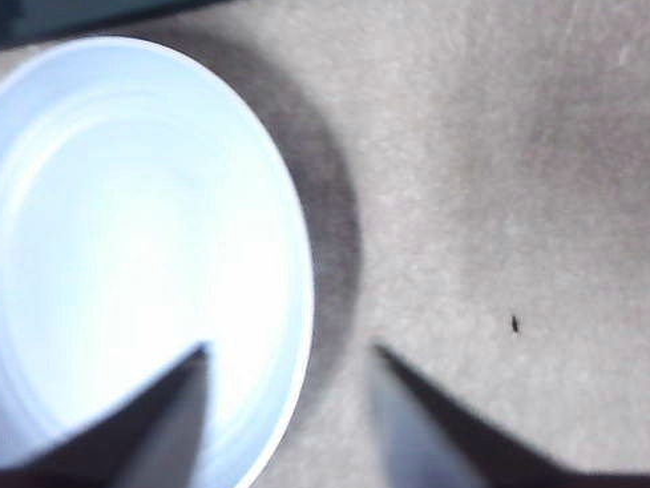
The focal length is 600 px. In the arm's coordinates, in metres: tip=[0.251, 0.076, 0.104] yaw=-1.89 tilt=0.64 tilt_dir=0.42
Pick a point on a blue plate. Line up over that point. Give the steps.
Blue plate: at (108, 269)
Where the gripper would land: (411, 348)
Gap right in the picture ≈ -0.136 m
Gap up in the picture ≈ 0.028 m
Picture right, in the arm's axes = (cos(yaw), sin(yaw)) = (cos(-1.89), sin(-1.89)) = (-0.314, -0.949)
Picture up, in the arm's axes = (-sin(yaw), cos(yaw)) = (0.949, -0.314)
Move = gap right * picture right + gap up * picture up = -0.136 * (-0.314, -0.949) + 0.028 * (0.949, -0.314) = (0.069, 0.120) m
Target = tip + move = (0.251, 0.076) + (0.069, 0.120) = (0.320, 0.196) m
Distance to move = sqrt(0.069^2 + 0.120^2) = 0.138 m
Lined up before the move (within 0.02 m)? 0.138 >= 0.02, so no
